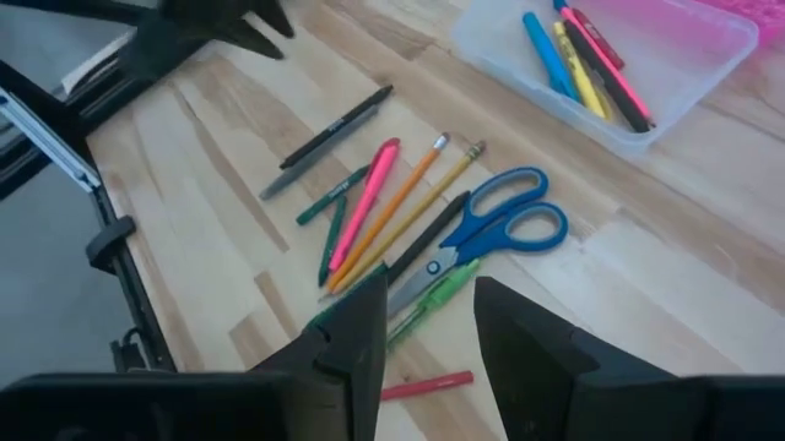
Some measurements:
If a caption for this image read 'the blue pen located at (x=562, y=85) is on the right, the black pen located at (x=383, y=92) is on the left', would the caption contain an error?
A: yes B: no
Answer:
B
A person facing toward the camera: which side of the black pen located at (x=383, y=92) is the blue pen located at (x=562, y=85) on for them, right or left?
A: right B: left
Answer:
B
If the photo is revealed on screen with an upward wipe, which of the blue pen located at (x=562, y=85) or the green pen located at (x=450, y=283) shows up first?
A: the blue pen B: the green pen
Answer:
B
